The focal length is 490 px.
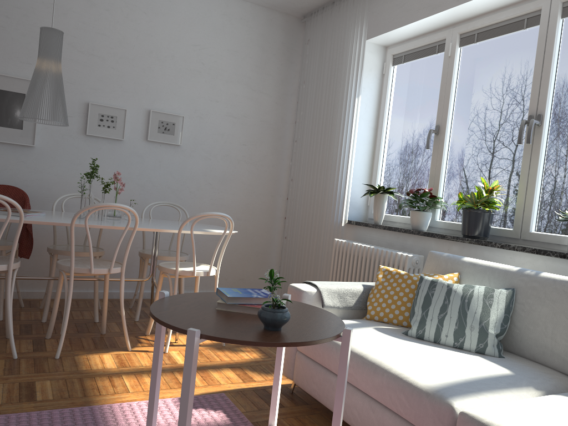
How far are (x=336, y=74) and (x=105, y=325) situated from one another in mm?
2800

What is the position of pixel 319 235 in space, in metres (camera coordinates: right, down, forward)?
(0.32, 0.12, 4.40)

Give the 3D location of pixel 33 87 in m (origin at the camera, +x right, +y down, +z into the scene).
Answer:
(-1.56, -0.83, 3.06)

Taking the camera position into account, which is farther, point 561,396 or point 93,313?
point 93,313

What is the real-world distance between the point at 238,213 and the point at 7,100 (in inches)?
86.3

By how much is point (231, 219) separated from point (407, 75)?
1.96m

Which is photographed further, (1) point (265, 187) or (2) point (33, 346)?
(1) point (265, 187)

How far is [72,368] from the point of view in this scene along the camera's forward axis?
270 cm

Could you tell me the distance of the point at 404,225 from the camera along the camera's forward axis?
3871 mm

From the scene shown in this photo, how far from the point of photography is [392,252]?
331 cm

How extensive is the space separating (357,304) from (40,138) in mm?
2974

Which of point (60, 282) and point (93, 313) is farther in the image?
point (93, 313)

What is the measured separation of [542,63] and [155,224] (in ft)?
8.78

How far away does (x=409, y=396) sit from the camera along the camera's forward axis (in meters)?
1.80

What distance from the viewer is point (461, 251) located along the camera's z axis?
3.08 meters

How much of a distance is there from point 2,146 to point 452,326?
142 inches

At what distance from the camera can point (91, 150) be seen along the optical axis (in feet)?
13.8

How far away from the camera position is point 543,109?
2.89 meters

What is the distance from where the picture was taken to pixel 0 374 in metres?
2.52

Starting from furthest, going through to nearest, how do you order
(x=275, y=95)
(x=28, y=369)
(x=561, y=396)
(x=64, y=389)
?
(x=275, y=95)
(x=28, y=369)
(x=64, y=389)
(x=561, y=396)

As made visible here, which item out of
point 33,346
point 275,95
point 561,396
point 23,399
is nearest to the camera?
point 561,396

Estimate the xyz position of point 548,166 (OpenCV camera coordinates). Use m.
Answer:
(1.55, -0.33, 2.88)

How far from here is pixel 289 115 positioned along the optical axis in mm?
5082
